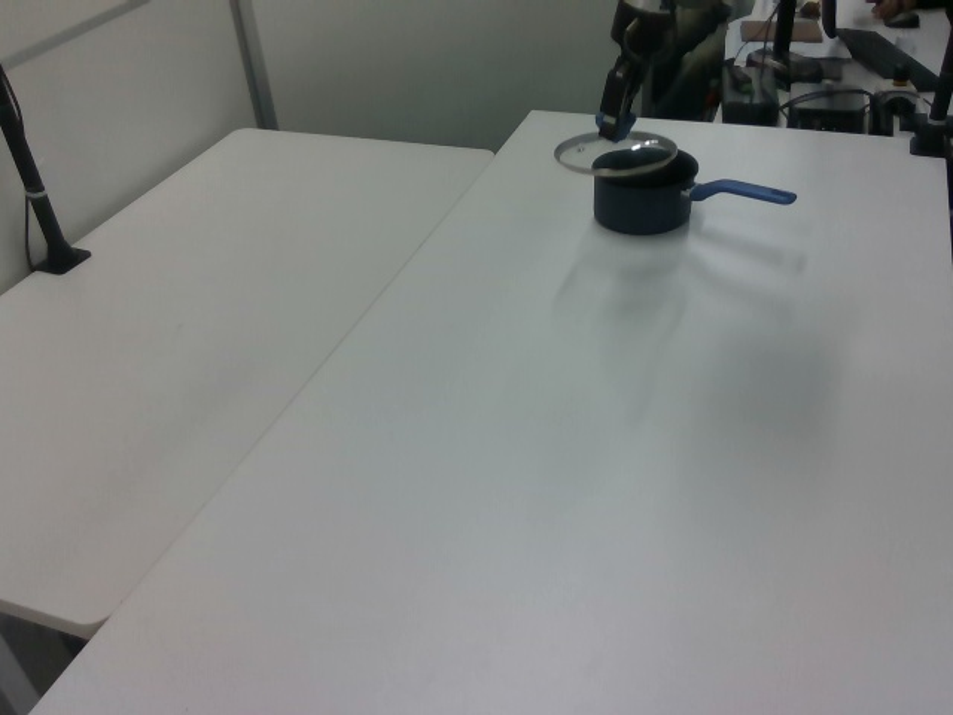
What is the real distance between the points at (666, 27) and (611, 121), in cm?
13.6
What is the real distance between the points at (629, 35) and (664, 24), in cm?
4.5
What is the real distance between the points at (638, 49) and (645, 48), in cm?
0.9
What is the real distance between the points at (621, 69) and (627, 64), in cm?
1.3
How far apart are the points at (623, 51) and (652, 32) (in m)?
0.04
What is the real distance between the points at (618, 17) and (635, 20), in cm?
2.4
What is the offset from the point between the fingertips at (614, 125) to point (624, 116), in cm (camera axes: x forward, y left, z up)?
1.9, -1.8, 1.7
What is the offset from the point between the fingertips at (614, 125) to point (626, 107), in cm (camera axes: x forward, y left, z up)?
1.0, -1.8, 2.8
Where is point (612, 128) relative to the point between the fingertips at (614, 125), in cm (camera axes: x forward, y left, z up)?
-3.9, 0.8, -1.4
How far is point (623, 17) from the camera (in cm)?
113.1
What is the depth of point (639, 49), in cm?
114.4
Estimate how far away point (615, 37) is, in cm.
115.3
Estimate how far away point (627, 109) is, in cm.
126.9
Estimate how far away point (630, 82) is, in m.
1.19
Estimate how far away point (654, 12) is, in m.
1.12
